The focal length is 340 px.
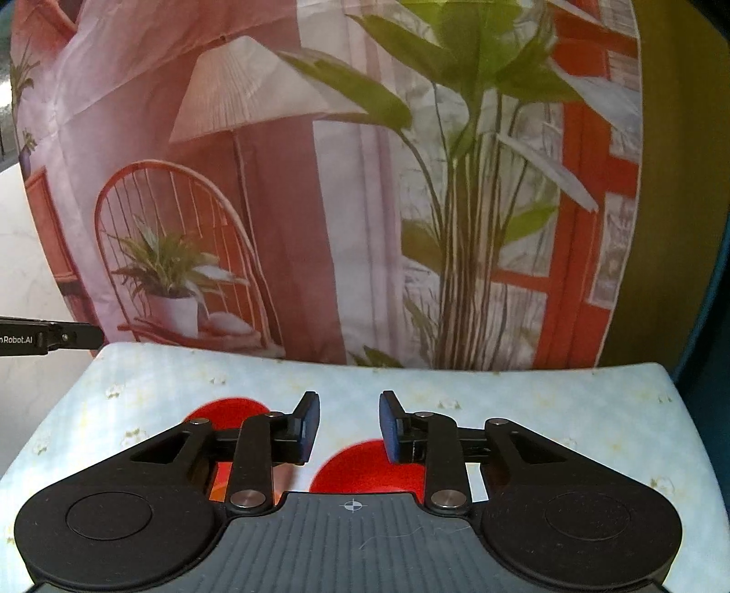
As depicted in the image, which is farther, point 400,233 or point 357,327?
point 357,327

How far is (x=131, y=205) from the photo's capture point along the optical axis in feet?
1.591

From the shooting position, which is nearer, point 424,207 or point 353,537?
point 353,537

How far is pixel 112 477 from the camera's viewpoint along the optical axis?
2.09 inches

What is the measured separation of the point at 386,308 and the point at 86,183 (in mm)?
622

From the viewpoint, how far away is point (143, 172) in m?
0.440

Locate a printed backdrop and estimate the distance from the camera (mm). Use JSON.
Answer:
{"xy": [319, 182], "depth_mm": 393}

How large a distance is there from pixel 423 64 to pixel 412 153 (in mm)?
107

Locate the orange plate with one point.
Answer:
(219, 483)

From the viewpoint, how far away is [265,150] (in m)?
0.383

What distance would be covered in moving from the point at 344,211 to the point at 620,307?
1.292 ft

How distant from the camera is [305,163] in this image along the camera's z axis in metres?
0.383

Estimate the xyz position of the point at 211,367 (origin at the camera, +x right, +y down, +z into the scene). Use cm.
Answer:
(-21.2, 7.4, 48.9)

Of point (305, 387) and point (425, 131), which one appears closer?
point (425, 131)

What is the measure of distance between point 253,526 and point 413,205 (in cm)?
38.4

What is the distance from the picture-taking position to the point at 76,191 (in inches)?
19.66

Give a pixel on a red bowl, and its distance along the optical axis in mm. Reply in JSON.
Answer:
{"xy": [228, 410], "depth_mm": 349}

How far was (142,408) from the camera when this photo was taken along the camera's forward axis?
1.359 ft

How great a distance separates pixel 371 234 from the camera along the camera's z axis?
1.371ft

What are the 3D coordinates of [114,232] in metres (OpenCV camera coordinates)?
(-0.457, -0.167, 0.530)
